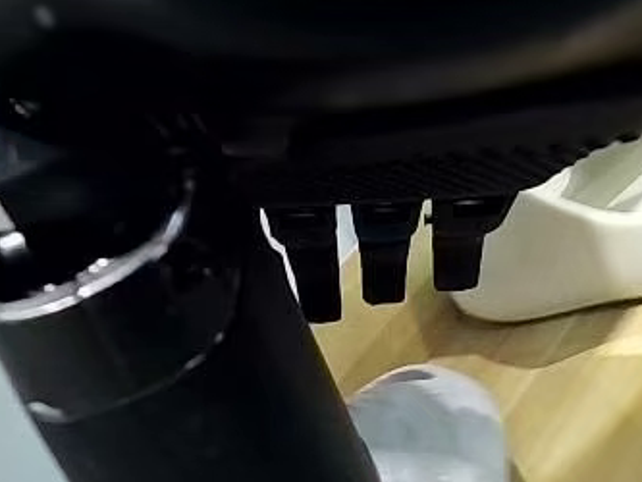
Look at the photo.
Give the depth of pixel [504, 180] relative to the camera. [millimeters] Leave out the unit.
74

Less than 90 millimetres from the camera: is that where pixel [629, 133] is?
yes

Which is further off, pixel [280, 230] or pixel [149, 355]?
pixel [280, 230]

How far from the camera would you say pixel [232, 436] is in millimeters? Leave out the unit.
62

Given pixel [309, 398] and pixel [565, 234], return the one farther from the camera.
pixel [565, 234]

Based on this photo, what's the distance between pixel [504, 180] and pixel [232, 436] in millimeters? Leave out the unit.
45

